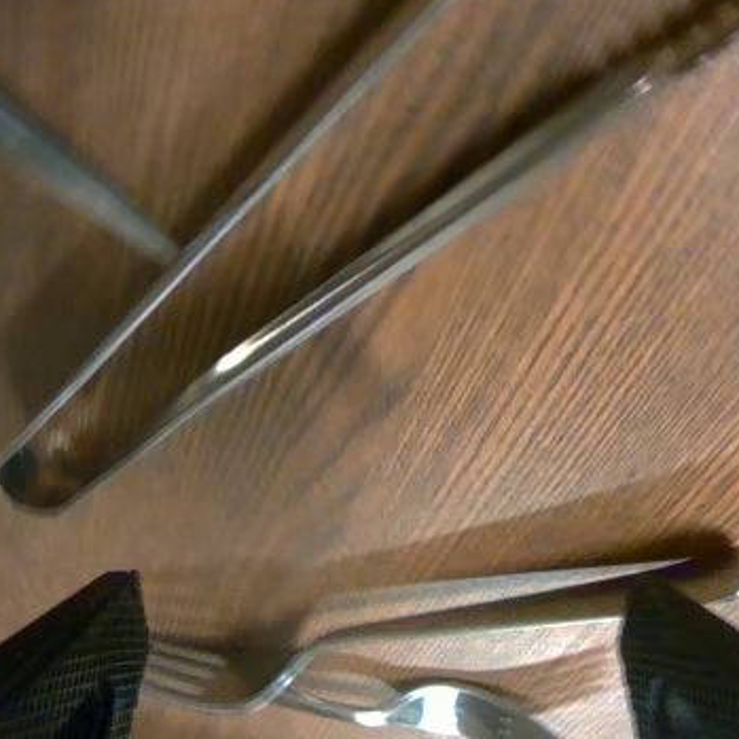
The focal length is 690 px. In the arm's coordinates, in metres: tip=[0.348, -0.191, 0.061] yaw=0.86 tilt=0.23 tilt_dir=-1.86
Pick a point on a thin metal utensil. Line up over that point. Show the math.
Thin metal utensil: at (45, 488)
Spot straight below the gripper: (440, 361)
Gap right in the image ≈ -0.115 m
Gap up in the image ≈ -0.058 m
Image right, in the arm's axes = (cos(yaw), sin(yaw)) = (cos(0.86), sin(0.86)) = (0.652, 0.758)
Image up, in the arm's axes = (-sin(yaw), cos(yaw)) = (-0.758, 0.652)
Move = gap right * image right + gap up * image up = -0.115 * (0.652, 0.758) + (-0.058) * (-0.758, 0.652) = (-0.031, -0.125) m
New position = tip + move = (0.348, -0.191) + (-0.031, -0.125) = (0.317, -0.316) m
Distance to move = sqrt((-0.031)^2 + (-0.125)^2) = 0.129 m
Lined up before moving (within 0.02 m)? 0.129 >= 0.02, so no
